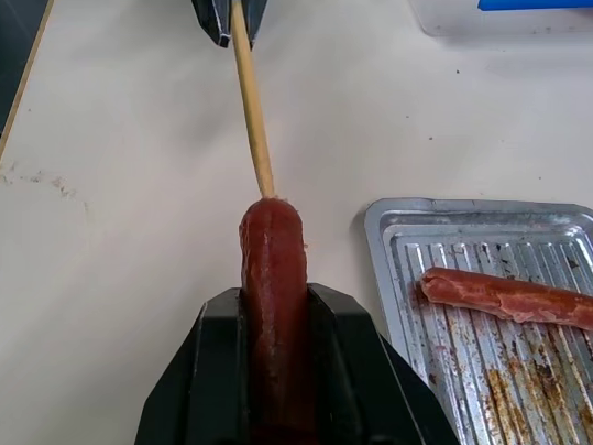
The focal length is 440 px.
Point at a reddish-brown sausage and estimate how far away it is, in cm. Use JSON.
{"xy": [516, 301], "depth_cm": 19.5}
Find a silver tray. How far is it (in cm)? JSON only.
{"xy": [523, 390], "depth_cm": 19.5}
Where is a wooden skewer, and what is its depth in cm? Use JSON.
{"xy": [242, 60], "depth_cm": 13.7}
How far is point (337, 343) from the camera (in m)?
0.071
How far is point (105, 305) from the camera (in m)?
0.189
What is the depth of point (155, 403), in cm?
6.4
